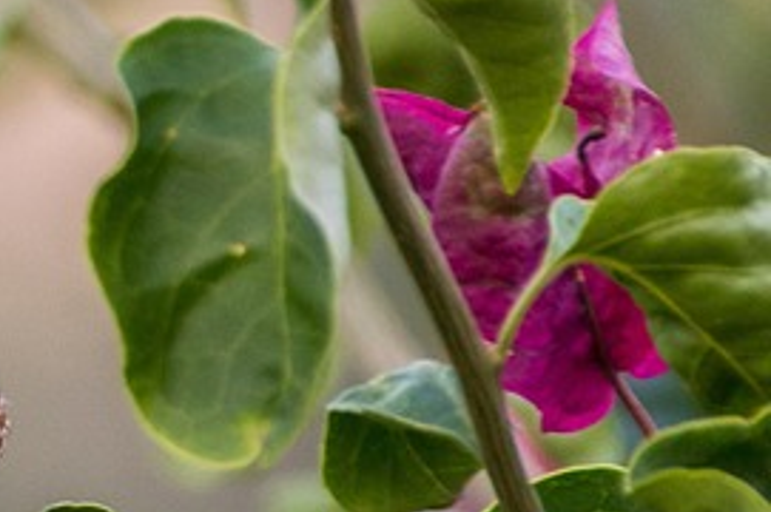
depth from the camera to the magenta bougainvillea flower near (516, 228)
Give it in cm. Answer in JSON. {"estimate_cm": 62}
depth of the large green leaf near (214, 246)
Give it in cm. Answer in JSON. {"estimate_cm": 56}
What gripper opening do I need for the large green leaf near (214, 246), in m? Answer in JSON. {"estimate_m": 0.03}
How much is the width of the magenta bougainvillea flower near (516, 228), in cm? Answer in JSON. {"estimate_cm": 4}
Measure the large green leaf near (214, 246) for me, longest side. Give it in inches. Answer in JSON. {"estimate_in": 2}
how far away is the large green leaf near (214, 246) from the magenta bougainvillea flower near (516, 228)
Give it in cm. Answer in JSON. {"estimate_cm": 8}
